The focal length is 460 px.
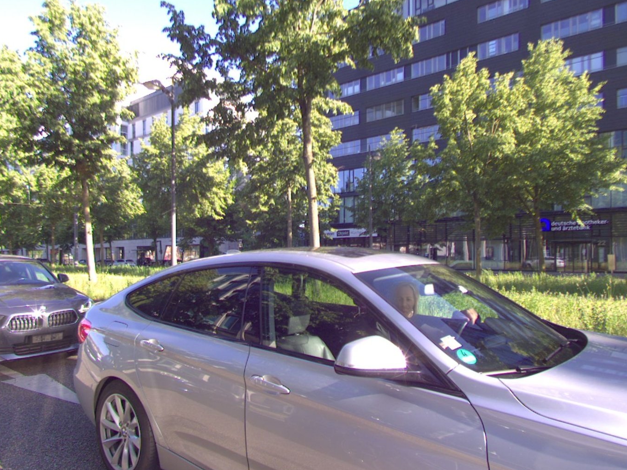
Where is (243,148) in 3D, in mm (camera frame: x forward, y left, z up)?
(11577, 1774, 2111)

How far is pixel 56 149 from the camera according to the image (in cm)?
1554

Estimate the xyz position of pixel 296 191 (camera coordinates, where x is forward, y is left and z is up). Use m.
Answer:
(27.95, 1.08, 2.53)

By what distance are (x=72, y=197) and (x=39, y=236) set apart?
37919 millimetres

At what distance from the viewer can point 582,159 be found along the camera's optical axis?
1146 inches

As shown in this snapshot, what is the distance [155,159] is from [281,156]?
1013 cm

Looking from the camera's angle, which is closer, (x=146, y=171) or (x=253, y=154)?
(x=253, y=154)

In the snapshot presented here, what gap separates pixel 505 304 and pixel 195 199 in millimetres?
29237

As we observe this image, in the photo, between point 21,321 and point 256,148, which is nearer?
point 21,321

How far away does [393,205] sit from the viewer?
115 ft

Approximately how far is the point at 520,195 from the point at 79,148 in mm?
25979

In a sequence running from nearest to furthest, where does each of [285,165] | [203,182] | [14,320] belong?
[14,320] → [285,165] → [203,182]

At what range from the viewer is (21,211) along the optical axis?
44289 millimetres

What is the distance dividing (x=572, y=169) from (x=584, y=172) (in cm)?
84

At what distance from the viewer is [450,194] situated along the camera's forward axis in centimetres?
1934

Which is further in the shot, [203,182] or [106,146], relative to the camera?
[203,182]

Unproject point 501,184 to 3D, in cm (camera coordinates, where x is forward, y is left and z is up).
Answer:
(2662, -1032, 271)

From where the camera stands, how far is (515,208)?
27.8m

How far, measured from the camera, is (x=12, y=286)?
20.4 ft

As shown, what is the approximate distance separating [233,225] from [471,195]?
1193 inches

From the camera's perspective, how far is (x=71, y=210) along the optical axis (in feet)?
138

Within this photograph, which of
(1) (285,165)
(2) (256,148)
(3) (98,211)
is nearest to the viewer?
(2) (256,148)

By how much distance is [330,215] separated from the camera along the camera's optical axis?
127 feet
